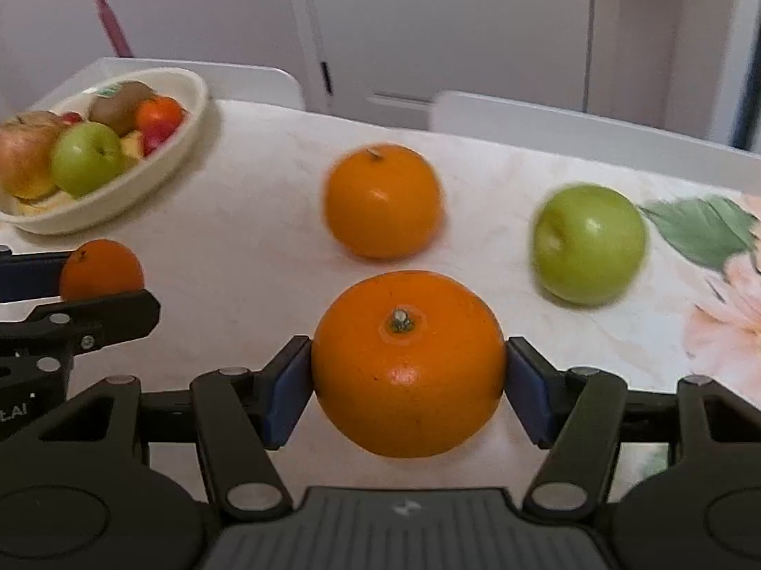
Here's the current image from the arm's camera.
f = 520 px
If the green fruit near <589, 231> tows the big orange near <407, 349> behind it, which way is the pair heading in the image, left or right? Right.
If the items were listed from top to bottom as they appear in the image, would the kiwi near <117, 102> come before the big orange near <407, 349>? Yes.
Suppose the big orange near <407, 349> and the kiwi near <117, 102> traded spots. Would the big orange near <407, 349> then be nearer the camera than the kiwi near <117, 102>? No.
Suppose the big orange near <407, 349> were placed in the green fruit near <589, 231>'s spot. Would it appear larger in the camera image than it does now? No.
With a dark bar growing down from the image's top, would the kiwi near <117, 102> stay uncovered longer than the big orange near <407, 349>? No.
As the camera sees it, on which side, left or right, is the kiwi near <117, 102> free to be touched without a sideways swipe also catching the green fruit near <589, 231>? Left.
